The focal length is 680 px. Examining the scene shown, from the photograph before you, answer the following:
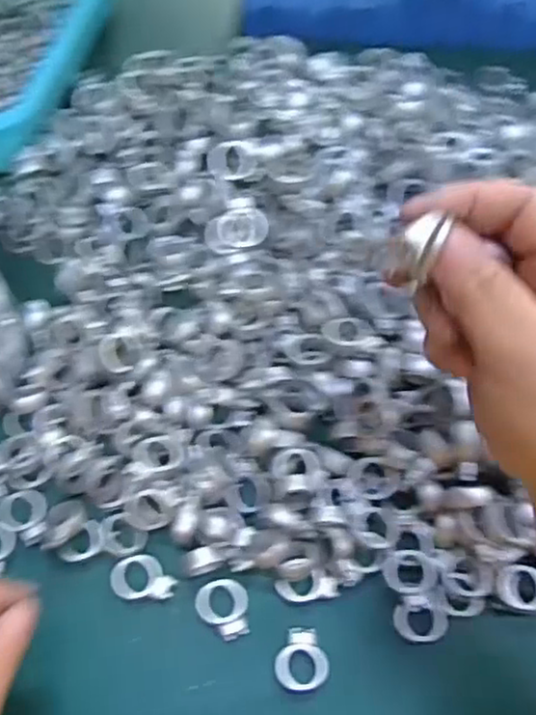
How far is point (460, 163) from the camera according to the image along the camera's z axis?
0.489 metres

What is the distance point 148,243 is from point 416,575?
0.292 m

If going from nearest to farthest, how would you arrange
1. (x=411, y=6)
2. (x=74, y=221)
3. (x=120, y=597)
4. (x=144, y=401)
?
(x=120, y=597)
(x=144, y=401)
(x=74, y=221)
(x=411, y=6)

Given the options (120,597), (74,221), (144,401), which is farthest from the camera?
(74,221)

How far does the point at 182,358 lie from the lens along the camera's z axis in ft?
1.438

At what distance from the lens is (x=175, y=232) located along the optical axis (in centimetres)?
50.9

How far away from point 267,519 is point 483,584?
4.96 inches

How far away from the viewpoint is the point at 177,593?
38.0 cm

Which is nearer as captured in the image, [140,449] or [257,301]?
[140,449]

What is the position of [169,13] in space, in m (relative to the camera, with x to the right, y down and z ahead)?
(-0.112, -0.364, 0.800)

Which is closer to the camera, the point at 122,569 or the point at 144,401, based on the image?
the point at 122,569

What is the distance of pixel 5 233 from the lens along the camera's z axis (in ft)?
1.640

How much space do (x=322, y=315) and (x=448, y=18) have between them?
0.322 m

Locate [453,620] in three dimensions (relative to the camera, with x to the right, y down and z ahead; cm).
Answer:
(10.5, 14.9, 38.0)

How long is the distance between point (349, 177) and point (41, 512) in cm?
28.9

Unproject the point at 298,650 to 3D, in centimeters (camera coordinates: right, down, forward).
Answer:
(1.8, 16.4, 36.4)

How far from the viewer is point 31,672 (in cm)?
34.8

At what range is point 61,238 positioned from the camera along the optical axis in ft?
1.635

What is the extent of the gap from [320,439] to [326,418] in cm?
1.4

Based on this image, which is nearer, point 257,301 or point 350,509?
point 350,509

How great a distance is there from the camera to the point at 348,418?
0.431 m

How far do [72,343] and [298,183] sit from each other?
185mm

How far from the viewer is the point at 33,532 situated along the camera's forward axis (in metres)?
0.389
